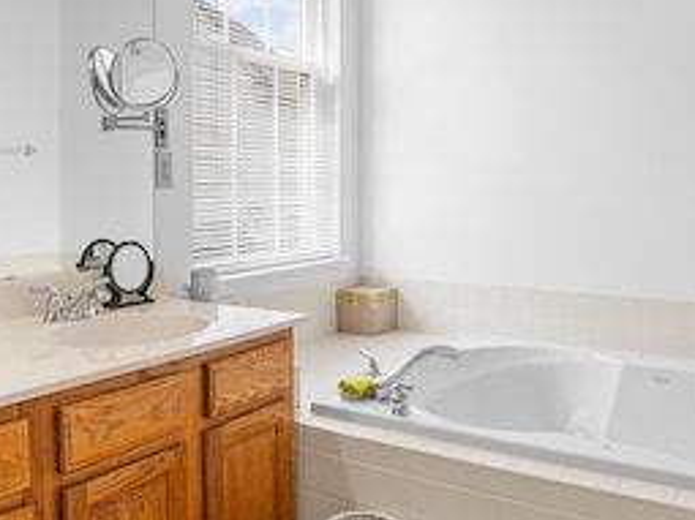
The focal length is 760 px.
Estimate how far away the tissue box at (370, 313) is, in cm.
320.7
